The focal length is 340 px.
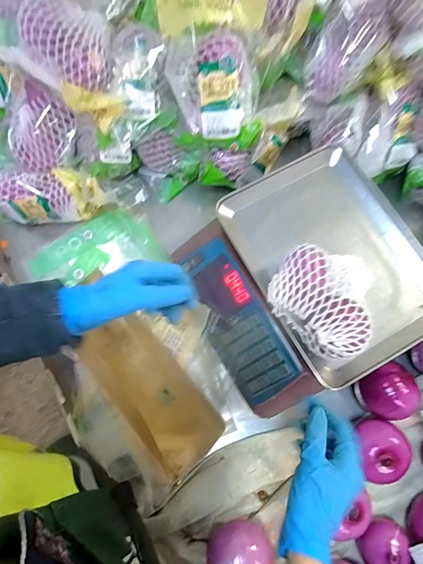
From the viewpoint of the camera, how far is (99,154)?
2.016 ft

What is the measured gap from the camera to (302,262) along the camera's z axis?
43.6 cm

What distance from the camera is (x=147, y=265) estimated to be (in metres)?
0.382

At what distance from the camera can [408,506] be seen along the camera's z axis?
0.501 meters

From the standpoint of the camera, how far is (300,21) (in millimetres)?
516

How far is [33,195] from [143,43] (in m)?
0.302

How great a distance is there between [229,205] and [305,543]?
1.435 feet

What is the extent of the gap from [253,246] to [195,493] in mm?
389

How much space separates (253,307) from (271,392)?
13.4cm

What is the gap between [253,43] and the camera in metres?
0.535

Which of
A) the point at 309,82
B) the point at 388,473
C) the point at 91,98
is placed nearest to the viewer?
the point at 388,473

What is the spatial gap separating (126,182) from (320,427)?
49.9cm

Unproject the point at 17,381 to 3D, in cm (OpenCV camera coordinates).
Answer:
(-82.3, 42.5, 142.7)

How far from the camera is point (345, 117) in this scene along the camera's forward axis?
2.008 ft

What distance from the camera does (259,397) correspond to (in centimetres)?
52.8

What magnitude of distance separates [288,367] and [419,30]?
571mm

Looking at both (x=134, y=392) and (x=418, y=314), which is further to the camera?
(x=134, y=392)

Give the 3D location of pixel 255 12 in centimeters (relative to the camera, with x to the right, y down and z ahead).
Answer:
(6.5, -39.2, 51.5)

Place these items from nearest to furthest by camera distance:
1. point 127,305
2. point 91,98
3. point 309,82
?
point 127,305, point 91,98, point 309,82

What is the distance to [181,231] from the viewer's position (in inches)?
25.40

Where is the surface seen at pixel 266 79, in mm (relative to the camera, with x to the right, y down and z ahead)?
(91, -334, 577)

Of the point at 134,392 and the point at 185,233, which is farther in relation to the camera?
the point at 185,233
